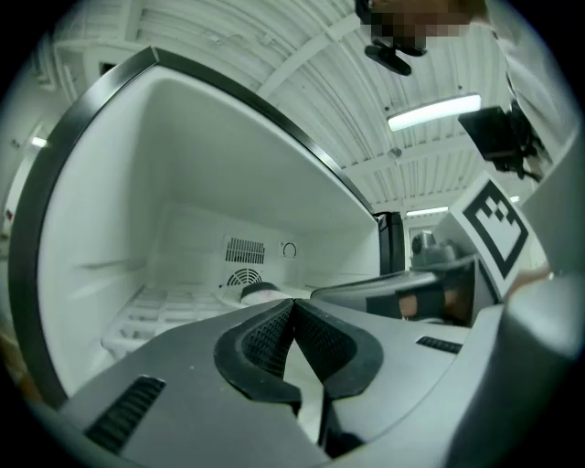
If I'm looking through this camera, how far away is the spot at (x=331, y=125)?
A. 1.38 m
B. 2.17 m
B
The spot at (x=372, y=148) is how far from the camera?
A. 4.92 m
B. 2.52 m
B
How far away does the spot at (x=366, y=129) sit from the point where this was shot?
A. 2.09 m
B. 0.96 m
A
